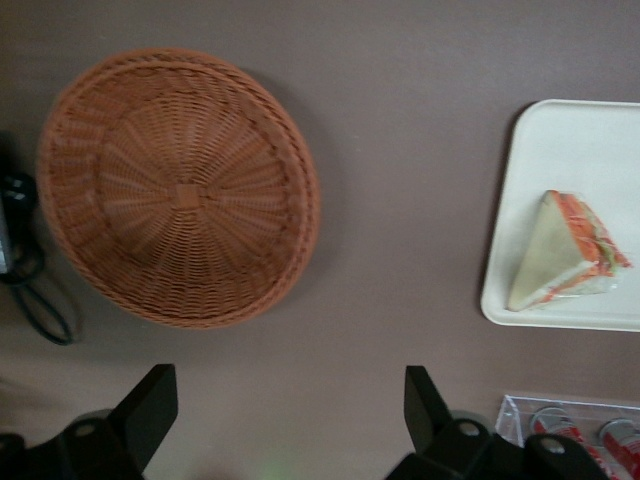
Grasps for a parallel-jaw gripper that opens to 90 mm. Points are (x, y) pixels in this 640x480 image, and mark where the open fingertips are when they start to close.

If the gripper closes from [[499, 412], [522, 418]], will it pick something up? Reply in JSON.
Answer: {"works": true}

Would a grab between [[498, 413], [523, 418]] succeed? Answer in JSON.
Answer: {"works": true}

